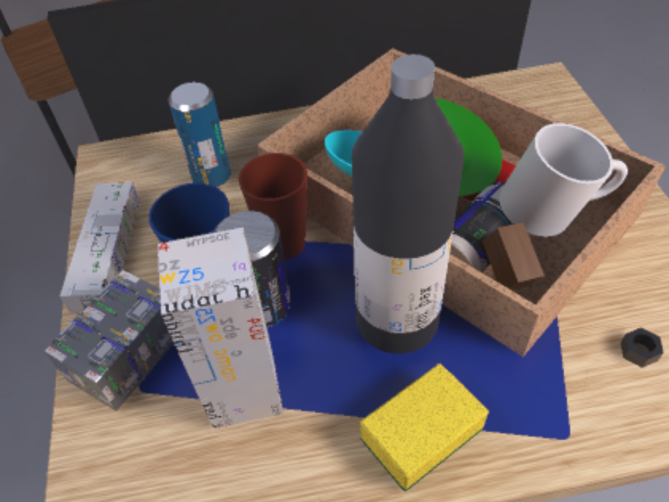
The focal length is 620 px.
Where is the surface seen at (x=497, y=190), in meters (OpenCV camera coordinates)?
(0.180, -0.067, 0.697)

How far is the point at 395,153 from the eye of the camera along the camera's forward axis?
1.499 feet

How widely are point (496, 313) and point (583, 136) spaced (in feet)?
0.660

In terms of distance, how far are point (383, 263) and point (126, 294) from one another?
274 millimetres

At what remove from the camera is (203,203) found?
2.307 ft

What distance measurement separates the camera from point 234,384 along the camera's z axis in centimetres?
54.3

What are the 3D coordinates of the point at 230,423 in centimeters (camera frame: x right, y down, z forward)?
(-10.1, 16.7, 59.5)

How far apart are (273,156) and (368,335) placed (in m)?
0.222

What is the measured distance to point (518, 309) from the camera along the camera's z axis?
23.40 inches

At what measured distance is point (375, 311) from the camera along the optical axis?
599 millimetres

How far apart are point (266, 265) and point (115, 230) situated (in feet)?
0.780

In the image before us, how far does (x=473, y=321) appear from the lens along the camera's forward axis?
658 mm

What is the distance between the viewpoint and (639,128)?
7.376 ft

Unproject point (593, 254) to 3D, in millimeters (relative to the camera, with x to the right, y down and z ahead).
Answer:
(259, 3, 635)

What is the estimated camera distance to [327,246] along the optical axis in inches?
29.20

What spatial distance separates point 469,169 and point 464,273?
171mm

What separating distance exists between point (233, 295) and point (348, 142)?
15.61 inches

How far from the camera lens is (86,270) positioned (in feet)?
2.254
